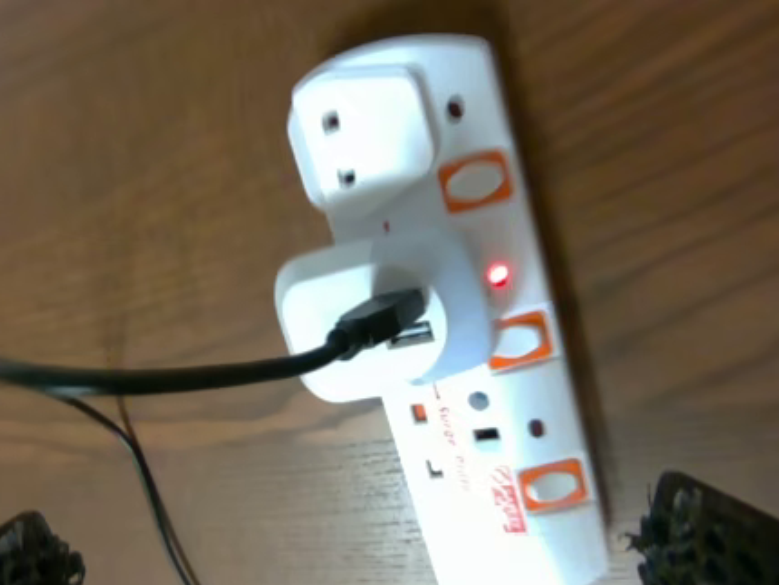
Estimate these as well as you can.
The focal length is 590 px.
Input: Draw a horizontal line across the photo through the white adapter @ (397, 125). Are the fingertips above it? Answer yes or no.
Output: No
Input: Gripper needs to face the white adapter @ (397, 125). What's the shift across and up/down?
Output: 2.0 centimeters right, then 5.1 centimeters up
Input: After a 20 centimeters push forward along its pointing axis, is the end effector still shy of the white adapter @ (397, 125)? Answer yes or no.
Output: No
